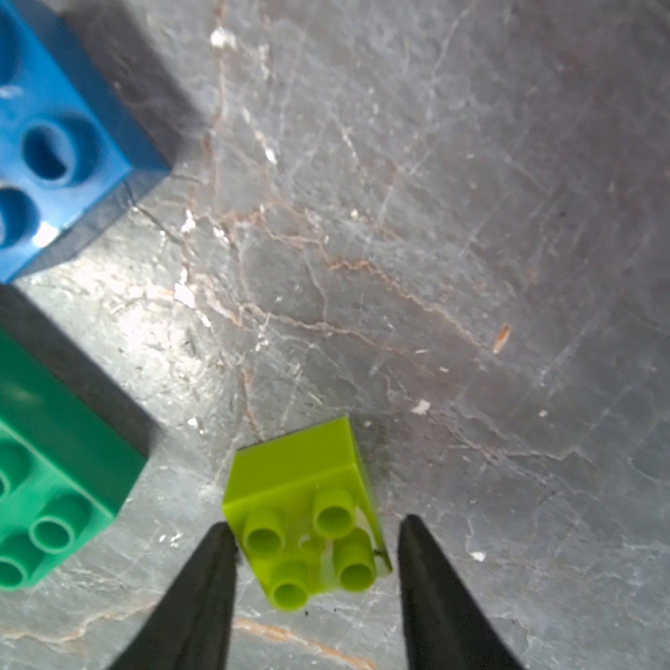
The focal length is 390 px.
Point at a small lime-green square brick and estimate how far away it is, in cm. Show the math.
Position in the image: (300, 500)
Edge pixels: (238, 540), (374, 497)
Apparent size = √((374 - 238)² + (540 - 497)²) = 143 px
Physical size ≈ 3.2 cm
Distance = focal length × physical size / apparent size = 390 × 3.2 / 143 = 8.7 cm
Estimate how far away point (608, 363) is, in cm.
9.7
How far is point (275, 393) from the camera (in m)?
0.10
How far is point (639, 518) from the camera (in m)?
0.11
